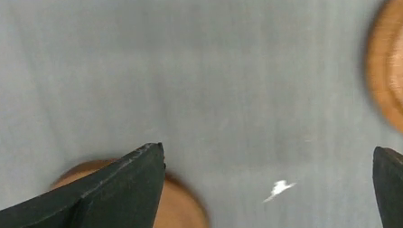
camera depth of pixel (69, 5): 210 mm
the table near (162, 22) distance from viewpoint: 208 mm
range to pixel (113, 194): 110 mm
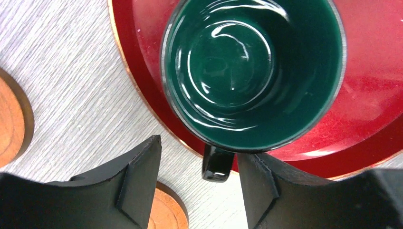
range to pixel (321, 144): 199 mm
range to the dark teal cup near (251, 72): 140 mm
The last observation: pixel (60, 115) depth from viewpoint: 191 mm
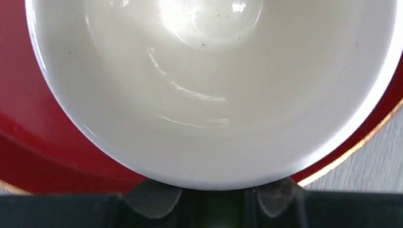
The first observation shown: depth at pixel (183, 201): 247 mm
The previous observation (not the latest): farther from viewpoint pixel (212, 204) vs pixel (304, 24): pixel (212, 204)
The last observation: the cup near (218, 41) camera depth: 132 mm
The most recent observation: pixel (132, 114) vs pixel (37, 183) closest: pixel (132, 114)
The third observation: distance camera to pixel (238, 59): 120 mm
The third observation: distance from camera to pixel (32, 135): 205 mm
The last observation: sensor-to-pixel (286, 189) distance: 84 mm
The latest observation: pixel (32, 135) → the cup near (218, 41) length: 133 mm
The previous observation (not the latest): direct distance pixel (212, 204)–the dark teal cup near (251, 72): 147 mm
